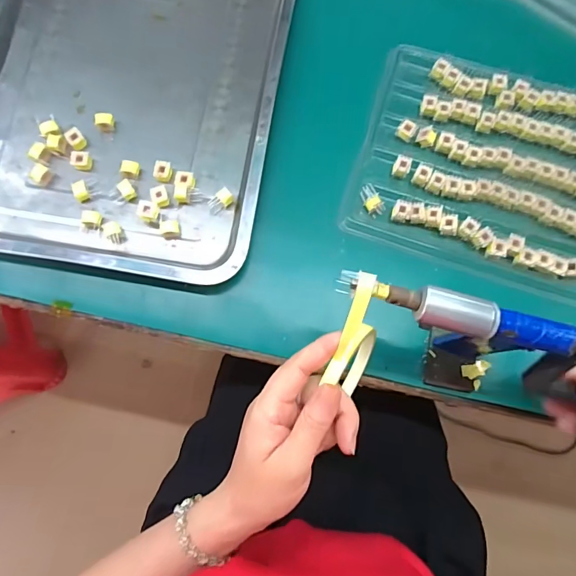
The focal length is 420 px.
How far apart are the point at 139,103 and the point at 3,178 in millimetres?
148

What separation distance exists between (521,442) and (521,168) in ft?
2.63

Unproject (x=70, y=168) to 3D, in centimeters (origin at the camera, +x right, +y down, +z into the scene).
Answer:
(-21.0, -11.5, 39.1)

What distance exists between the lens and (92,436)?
1039 mm

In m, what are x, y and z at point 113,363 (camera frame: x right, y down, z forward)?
(-0.440, 0.188, 1.030)

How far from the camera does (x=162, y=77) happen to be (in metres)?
0.42

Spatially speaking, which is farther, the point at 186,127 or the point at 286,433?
the point at 186,127

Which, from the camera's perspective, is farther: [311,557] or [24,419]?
[24,419]

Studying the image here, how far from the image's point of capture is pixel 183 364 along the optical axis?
107.2 cm

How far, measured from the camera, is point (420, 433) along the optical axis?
1.569 feet

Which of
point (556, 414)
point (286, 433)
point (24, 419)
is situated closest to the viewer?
point (286, 433)

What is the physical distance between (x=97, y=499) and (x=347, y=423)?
1.04 meters

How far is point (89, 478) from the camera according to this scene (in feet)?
3.45

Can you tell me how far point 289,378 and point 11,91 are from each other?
1.266 feet

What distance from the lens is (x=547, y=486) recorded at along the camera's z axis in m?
0.94

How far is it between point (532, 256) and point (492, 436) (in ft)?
2.60

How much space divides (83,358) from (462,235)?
3.095 ft

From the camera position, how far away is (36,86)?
0.40m

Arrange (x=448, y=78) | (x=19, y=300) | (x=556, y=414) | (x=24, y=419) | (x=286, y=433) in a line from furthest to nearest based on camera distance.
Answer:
1. (x=24, y=419)
2. (x=448, y=78)
3. (x=19, y=300)
4. (x=556, y=414)
5. (x=286, y=433)

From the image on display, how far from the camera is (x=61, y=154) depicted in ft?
1.27

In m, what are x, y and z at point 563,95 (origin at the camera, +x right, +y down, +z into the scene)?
(0.262, -0.185, 0.418)

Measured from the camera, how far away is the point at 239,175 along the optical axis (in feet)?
1.30

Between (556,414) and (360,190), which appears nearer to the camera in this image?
(556,414)
